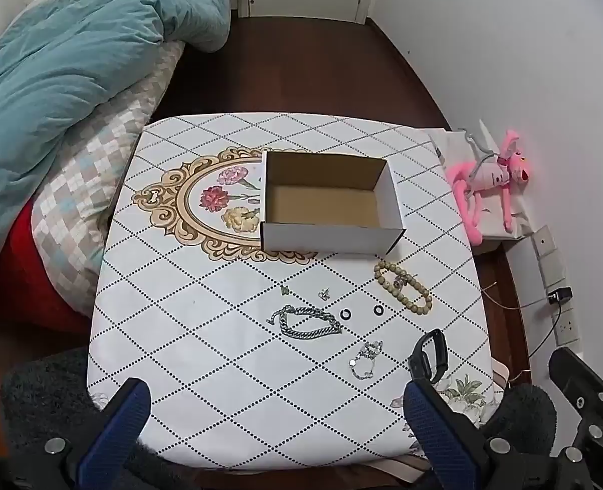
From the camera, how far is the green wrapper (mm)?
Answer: I can't answer that: there isn't a green wrapper in the photo.
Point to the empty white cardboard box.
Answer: (330, 203)
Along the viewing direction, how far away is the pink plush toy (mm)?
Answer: The camera is 816 mm from the pink plush toy.
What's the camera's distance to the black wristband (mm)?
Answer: It's about 365 mm away.
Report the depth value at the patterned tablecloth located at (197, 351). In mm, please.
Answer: Depth: 336 mm.
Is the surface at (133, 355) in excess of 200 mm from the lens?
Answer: yes
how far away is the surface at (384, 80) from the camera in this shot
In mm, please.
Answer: 1476 mm.
